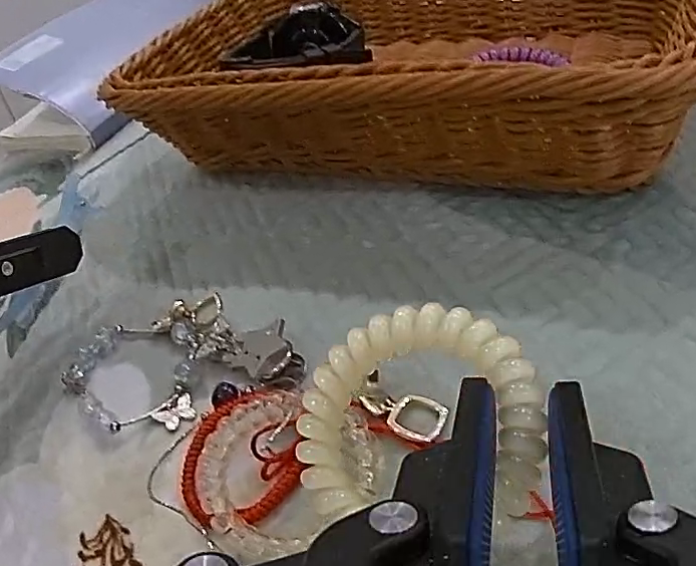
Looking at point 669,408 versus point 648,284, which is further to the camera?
point 648,284

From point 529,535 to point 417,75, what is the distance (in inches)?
5.52

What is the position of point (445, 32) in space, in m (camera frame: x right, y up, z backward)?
(0.053, 0.149, -0.343)

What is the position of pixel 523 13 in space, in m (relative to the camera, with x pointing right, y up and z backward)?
(0.093, 0.153, -0.315)

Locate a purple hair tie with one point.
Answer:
(525, 57)

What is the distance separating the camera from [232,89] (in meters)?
0.230

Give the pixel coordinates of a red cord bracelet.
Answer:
(244,457)

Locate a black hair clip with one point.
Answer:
(304, 40)

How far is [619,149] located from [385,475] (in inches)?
5.16

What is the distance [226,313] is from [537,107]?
13.5 cm

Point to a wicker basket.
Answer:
[424, 95]

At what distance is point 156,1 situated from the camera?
518 millimetres

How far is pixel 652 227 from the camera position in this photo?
0.651 ft

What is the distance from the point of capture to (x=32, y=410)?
22.9cm

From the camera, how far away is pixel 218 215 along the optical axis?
28.8 centimetres

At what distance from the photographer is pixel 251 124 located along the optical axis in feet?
0.855

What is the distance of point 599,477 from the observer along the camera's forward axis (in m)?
0.083

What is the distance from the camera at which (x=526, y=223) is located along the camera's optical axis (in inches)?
8.59

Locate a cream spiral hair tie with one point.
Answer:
[414,336]

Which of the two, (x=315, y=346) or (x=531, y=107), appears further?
(x=315, y=346)

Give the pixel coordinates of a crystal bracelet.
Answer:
(123, 386)

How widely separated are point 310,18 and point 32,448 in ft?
0.749

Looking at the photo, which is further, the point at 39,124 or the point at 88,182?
the point at 39,124
